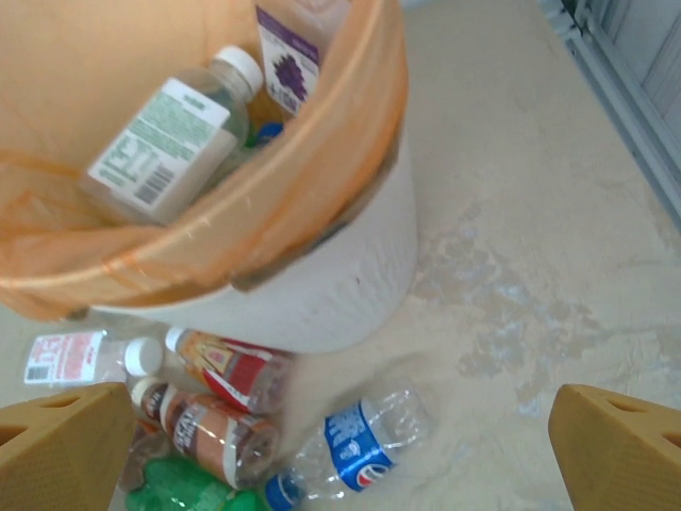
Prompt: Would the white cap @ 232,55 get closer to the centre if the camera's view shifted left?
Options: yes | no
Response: yes

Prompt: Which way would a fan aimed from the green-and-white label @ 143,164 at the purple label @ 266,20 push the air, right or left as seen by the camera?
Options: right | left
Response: right

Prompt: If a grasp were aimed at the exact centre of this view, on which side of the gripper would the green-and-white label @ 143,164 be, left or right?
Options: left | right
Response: left

